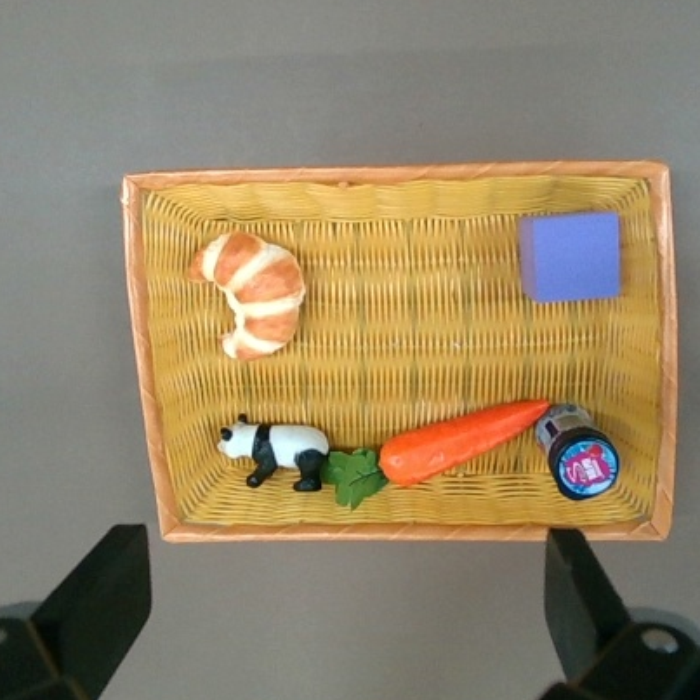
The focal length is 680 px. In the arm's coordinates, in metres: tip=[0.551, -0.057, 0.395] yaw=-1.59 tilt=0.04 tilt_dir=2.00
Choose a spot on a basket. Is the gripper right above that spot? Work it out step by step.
Basket: at (421, 327)
Going straight down, the gripper lands at: (394, 338)
Error right in the picture ≈ 0.023 m
Error up in the picture ≈ 0.009 m
Picture right, in the arm's axes = (cos(yaw), sin(yaw)) = (cos(-1.59), sin(-1.59)) = (-0.019, -1.000)
Picture up, in the arm's axes = (-sin(yaw), cos(yaw)) = (1.000, -0.019)
Move = error right × picture right + error up × picture up = 0.023 × (-0.019, -1.000) + 0.009 × (1.000, -0.019) = (0.009, -0.023) m
Goal = tip + move = (0.551, -0.057) + (0.009, -0.023) = (0.560, -0.080) m
Distance to move = √(0.009² + (-0.023)²) = 0.025 m
Lined up (within 0.02 m)? 0.025 ≥ 0.02, so no
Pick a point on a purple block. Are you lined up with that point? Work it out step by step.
Purple block: at (567, 252)
Going straight down, the gripper lands at: (394, 338)
Error right in the picture ≈ 0.127 m
Error up in the picture ≈ 0.069 m
Picture right, in the arm's axes = (cos(yaw), sin(yaw)) = (cos(-1.59), sin(-1.59)) = (-0.019, -1.000)
Picture up, in the arm's axes = (-sin(yaw), cos(yaw)) = (1.000, -0.019)
Move = error right × picture right + error up × picture up = 0.127 × (-0.019, -1.000) + 0.069 × (1.000, -0.019) = (0.067, -0.128) m
Goal = tip + move = (0.551, -0.057) + (0.067, -0.128) = (0.618, -0.185) m
Distance to move = √(0.067² + (-0.128)²) = 0.144 m
Lined up (within 0.02 m)? 0.144 ≥ 0.02, so no
